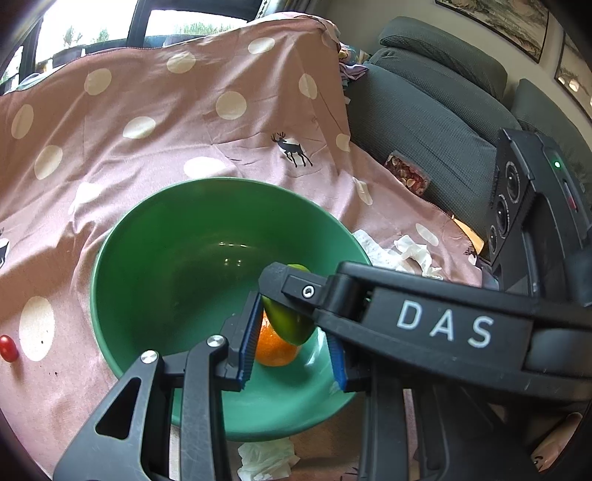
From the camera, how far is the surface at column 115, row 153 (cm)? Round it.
About 26 cm
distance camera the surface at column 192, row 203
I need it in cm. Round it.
About 19 cm
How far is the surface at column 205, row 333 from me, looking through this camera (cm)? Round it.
About 17 cm
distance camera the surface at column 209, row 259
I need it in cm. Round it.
About 21 cm
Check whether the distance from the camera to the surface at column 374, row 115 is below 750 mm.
Yes
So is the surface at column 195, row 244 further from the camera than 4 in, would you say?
Yes
